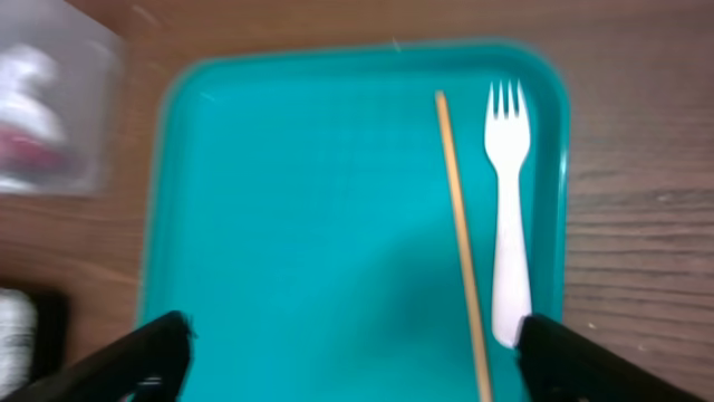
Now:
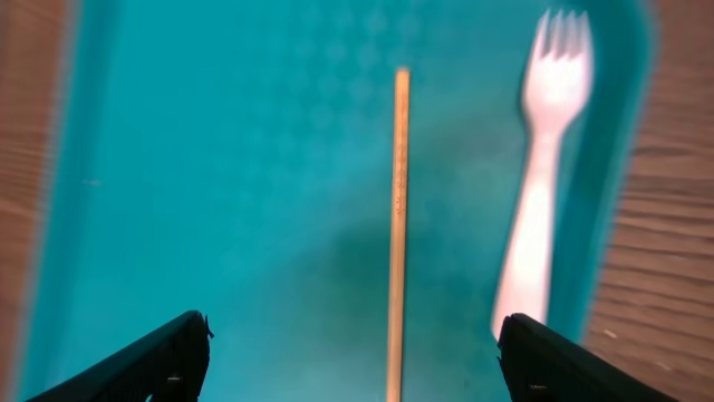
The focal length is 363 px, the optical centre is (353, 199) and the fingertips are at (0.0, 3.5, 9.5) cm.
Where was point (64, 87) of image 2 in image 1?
[156, 185]
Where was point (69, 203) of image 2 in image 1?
[162, 269]
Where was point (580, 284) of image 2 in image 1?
[552, 287]
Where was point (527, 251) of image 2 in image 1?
[508, 264]
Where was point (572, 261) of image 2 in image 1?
[544, 269]
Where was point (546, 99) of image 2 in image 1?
[502, 148]
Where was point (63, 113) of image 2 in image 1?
[156, 203]
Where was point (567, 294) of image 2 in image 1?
[544, 295]
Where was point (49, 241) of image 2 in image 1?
[149, 300]
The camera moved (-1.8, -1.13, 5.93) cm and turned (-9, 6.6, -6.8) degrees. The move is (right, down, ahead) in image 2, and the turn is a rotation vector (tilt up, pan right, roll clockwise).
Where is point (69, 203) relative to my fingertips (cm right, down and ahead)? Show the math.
Same point in image 1: (162, 269)
Lens distortion: small
Corrected for the turn = (162, 269) rotated by (9, -6.6, 6.8) degrees = (104, 187)
Disparity in x = 104 - 69 = 35 px
Pixels from centre = 104 - 353 = -249 px
Depth = (focal length * move right - pixels from centre * move ahead) / disparity = (363 * (-1.8) - (-249) * 5.93) / 35 = (-653.4 - (-1476.57)) / 35 = 823.17 / 35 = 23.5 cm
Right of the camera: about -18.6 cm
Down from the camera: about 0.3 cm
From the fingertips = (right, down, depth) - fingertips = (-18.6, 0.3, 23.5) - (0.0, 3.5, 9.5) = (-18.6, -3.2, 14.0) cm
Between the fingers? no
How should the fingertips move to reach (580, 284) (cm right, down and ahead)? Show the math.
Same point in image 1: (552, 287)
Lens distortion: small
Corrected for the turn = (552, 287) rotated by (9, -6.6, 6.8) degrees = (489, 244)
Disparity in x = 489 - 580 = -91 px
Pixels from centre = 489 - 353 = 136 px
Depth = (focal length * move right - pixels from centre * move ahead) / disparity = (363 * (-1.8) - 136 * 5.93) / (-91) = (-653.4 - 806.48) / (-91) = -1459.88 / (-91) = 16.0 cm
Right of the camera = (x - centre x) * depth / focal length = (580 - 353) * 16.0 / 363 = 10.0 cm
Down from the camera = (y - centre y) * depth / focal length = (284 - 199) * 16.0 / 363 = 3.7 cm
From the fingertips = (right, down, depth) - fingertips = (10.0, 3.7, 16.0) - (0.0, 3.5, 9.5) = (10.0, 0.2, 6.5) cm
Between the fingers? no
